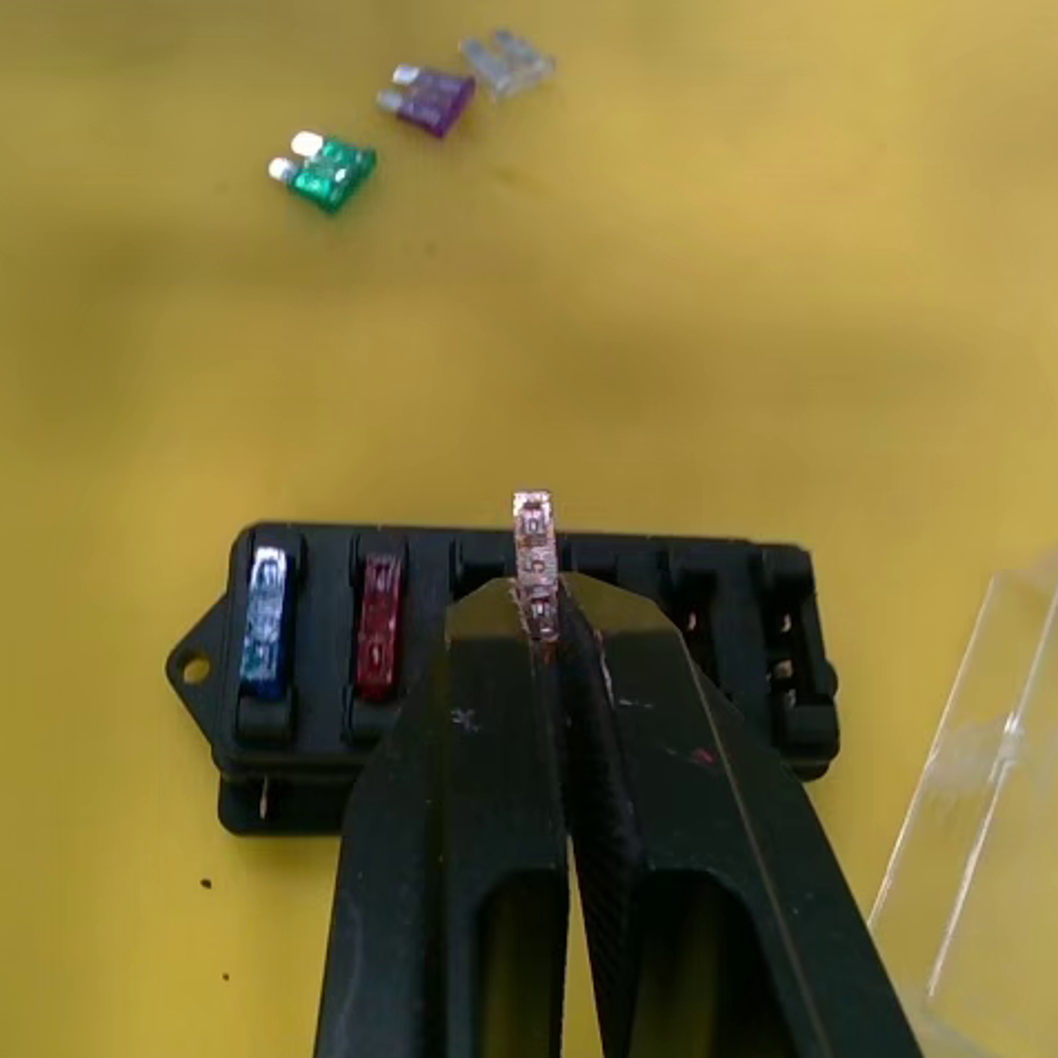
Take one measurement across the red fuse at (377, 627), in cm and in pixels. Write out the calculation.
Physical span ≈ 2.2 cm
Edges: (372, 698), (383, 554)
Span in pixels = √((383 - 372)² + (698 - 554)²) = 144 px
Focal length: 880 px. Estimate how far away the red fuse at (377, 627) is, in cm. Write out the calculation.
Distance = focal length × physical span / span in pixels = 880 × 2.2 / 144 = 13.4 cm
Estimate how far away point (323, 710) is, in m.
0.13
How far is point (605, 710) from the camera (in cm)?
6.9
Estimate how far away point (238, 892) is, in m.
0.13
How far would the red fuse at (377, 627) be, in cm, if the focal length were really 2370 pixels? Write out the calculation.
Distance = focal length × physical span / span in pixels = 2370 × 2.2 / 144 = 36.2 cm
